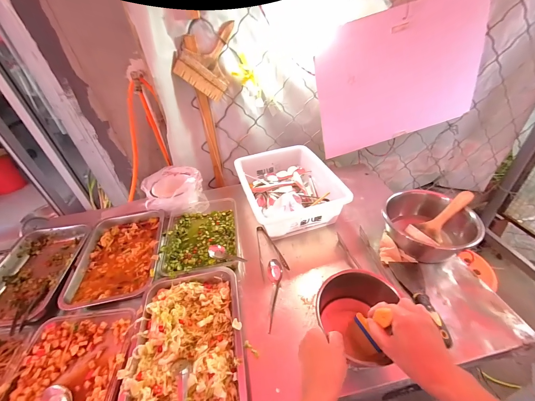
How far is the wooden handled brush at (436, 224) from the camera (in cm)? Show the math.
Edge pixels: (409, 236), (474, 195)
Physical size parallel to the image plane: about 19.9 cm
Apparent size = sqrt((474 - 409)^2 + (236 - 195)^2) = 77 px
Focal length: about 250 px
Depth = focal length * physical size / apparent size = 250 * 19.9 / 77 = 64.6 cm
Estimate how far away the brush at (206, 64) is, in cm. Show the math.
Edge pixels: (221, 25), (221, 98)
Physical size parallel to the image plane: about 23.8 cm
Apparent size = 98 - 25 = 73 px
Depth = focal length * physical size / apparent size = 250 * 23.8 / 73 = 81.5 cm
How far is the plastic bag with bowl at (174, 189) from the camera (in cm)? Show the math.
Edge pixels: (140, 188), (202, 188)
Physical size parallel to the image plane: about 20.8 cm
Apparent size = 202 - 140 = 62 px
Depth = focal length * physical size / apparent size = 250 * 20.8 / 62 = 83.9 cm
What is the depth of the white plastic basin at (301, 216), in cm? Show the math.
Edge pixels: (253, 214), (349, 188)
Physical size parallel to the image plane: about 32.9 cm
Apparent size = sqrt((349 - 253)^2 + (214 - 188)^2) = 99 px
Depth = focal length * physical size / apparent size = 250 * 32.9 / 99 = 83.1 cm
